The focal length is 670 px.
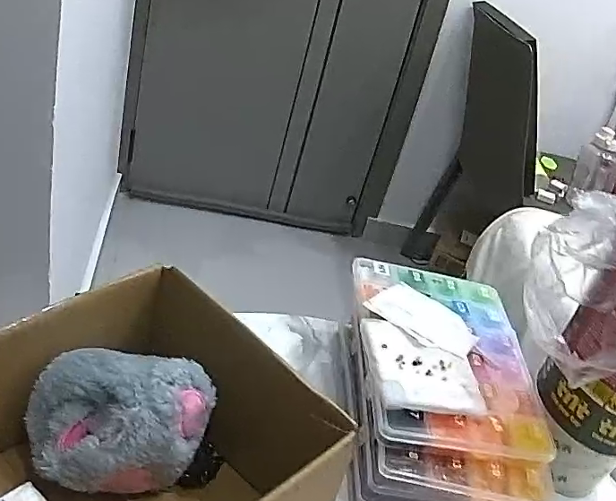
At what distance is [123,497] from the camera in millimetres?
350

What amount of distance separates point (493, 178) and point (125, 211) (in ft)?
3.363

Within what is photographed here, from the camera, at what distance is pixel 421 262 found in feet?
6.674

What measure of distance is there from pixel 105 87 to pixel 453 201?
1.046 m

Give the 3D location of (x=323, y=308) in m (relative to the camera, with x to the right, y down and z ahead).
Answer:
(0.041, 0.152, 1.759)

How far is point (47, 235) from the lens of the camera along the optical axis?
950mm

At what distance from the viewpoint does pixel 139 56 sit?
5.740 ft

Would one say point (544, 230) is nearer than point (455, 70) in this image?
Yes

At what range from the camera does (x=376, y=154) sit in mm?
1955

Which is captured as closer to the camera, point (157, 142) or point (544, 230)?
point (544, 230)

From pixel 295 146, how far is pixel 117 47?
2.144 feet

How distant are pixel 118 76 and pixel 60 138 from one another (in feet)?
2.275

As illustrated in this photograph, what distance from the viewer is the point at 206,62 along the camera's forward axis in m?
1.775

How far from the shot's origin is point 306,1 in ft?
5.555

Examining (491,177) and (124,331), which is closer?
(124,331)

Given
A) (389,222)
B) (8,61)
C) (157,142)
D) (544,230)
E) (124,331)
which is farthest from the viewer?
(389,222)

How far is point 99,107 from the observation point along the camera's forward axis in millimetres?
1299

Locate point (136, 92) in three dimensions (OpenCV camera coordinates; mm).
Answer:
(-464, -456, 1811)

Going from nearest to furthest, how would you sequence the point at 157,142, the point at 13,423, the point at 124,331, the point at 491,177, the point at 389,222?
1. the point at 13,423
2. the point at 124,331
3. the point at 491,177
4. the point at 157,142
5. the point at 389,222

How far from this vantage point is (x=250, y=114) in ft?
6.133

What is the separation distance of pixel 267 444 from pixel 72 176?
0.850m

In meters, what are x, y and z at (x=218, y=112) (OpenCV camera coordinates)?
(-0.241, -0.395, 1.864)

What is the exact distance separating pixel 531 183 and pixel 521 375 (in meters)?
1.170
